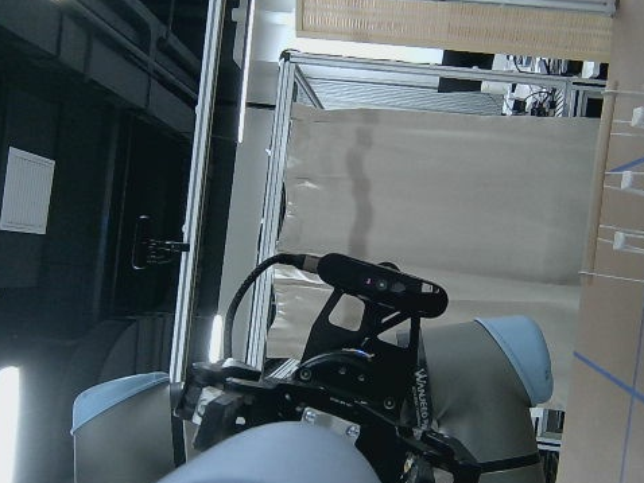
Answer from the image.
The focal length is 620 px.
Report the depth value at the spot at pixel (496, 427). 0.488 m
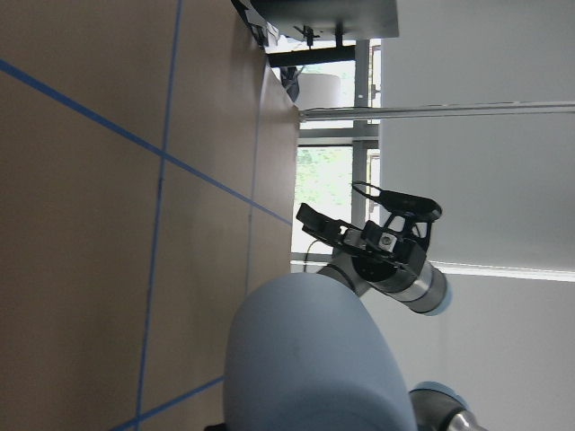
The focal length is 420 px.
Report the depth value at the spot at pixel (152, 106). 0.680 m
